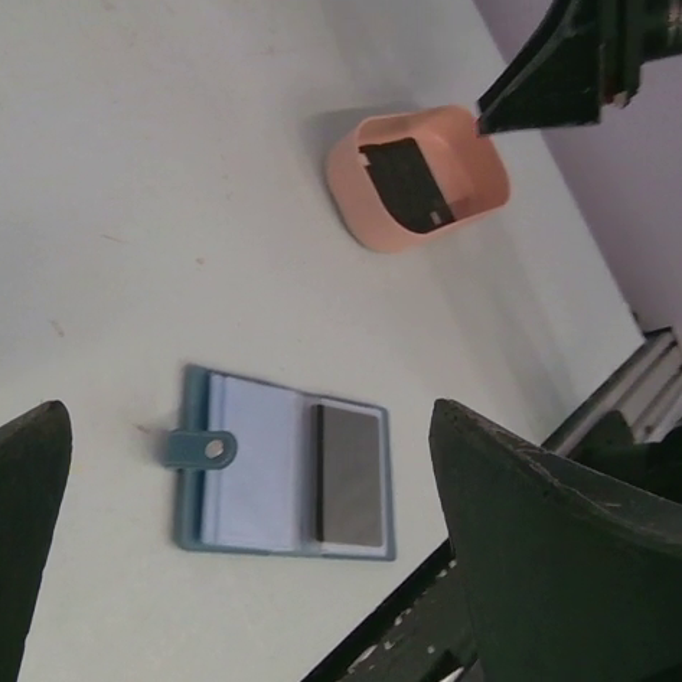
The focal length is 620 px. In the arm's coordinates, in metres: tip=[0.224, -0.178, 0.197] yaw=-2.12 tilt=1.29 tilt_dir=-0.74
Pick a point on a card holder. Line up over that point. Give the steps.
Card holder: pixel (291, 502)
Spot straight below the gripper: (41, 493)
Gap right in the image ~ 0.143 m
Gap up in the image ~ 0.002 m
Image right, in the arm's axes = (cos(yaw), sin(yaw)) = (cos(-2.12), sin(-2.12)) = (-0.522, -0.853)
Image up, in the arm's axes = (-sin(yaw), cos(yaw)) = (0.853, -0.522)
Move = gap right * image right + gap up * image up = 0.143 * (-0.522, -0.853) + 0.002 * (0.853, -0.522) = (-0.073, -0.123) m
Goal = tip + move = (0.224, -0.178) + (-0.073, -0.123) = (0.151, -0.301) m
Length of the move = sqrt((-0.073)**2 + (-0.123)**2) = 0.143 m
Lined up already (within 0.02 m)? 0.143 >= 0.02, so no
